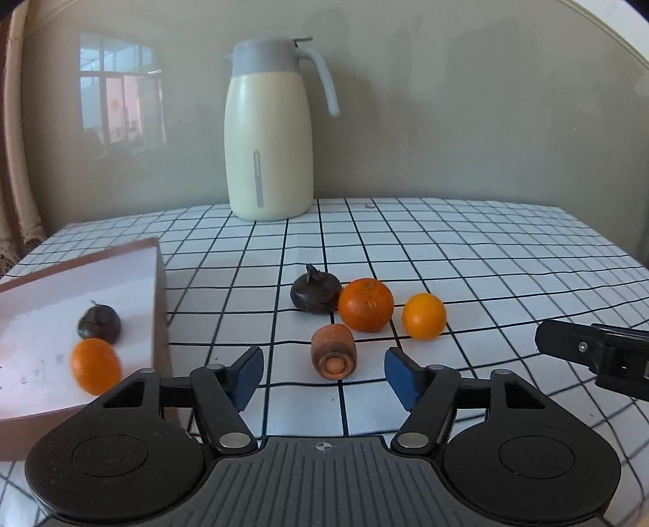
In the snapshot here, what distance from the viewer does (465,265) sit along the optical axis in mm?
320

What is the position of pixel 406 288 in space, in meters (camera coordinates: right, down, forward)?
(0.077, 0.009, 0.283)

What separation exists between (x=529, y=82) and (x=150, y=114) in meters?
0.749

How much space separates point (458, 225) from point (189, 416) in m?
0.421

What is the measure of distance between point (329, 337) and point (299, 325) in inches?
2.26

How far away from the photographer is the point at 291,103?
36.0cm

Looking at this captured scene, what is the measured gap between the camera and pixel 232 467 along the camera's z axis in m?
0.051

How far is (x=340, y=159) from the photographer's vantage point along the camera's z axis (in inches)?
19.78

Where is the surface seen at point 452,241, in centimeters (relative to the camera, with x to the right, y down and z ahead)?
(16.8, -5.0, 37.3)

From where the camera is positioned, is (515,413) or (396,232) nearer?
(515,413)

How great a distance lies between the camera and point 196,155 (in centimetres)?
48.0

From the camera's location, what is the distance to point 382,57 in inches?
16.18

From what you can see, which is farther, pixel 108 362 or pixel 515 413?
pixel 108 362

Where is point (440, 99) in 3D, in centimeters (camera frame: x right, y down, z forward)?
(20.9, -32.6, 45.1)

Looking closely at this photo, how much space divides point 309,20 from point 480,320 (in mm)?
515

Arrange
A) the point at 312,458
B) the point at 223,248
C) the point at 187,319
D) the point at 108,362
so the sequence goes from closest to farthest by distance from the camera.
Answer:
the point at 312,458
the point at 108,362
the point at 187,319
the point at 223,248

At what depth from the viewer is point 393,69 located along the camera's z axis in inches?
16.64

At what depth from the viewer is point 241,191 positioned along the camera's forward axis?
1.332 feet

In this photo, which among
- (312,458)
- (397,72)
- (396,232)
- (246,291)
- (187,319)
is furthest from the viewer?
(397,72)

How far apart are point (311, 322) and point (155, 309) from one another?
0.121m

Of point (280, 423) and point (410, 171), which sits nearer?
point (280, 423)

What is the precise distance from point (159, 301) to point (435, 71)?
1.805ft

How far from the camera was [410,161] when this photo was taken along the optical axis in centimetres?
51.0
